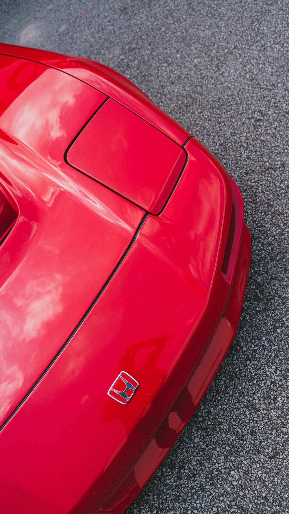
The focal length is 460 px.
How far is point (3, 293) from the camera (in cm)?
108.9
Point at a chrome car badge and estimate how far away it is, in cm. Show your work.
Pixel: (123, 387)
Opposite edges: (116, 400), (130, 375)
Apparent size = sqrt((130 - 116)^2 + (400 - 375)^2) = 29 px
Physical size ≈ 6.5 cm
Depth = focal length * physical size / apparent size = 460 * 6.5 / 29 = 103.1 cm
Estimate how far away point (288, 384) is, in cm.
135.9
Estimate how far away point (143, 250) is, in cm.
109.5
